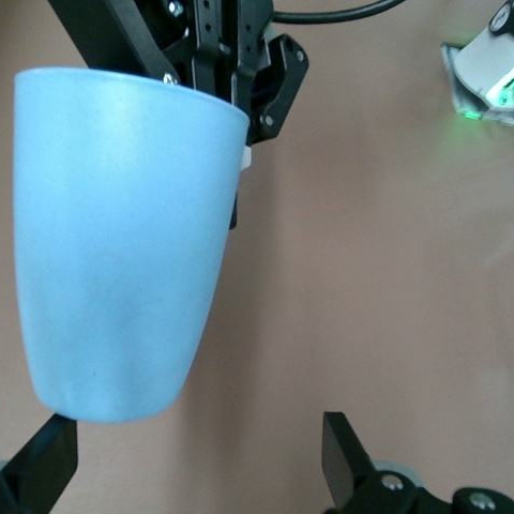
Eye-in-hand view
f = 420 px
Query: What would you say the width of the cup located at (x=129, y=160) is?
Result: about 7.4 centimetres
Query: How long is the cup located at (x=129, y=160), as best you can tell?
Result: about 11.1 centimetres
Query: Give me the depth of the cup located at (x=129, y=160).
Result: about 12.8 centimetres
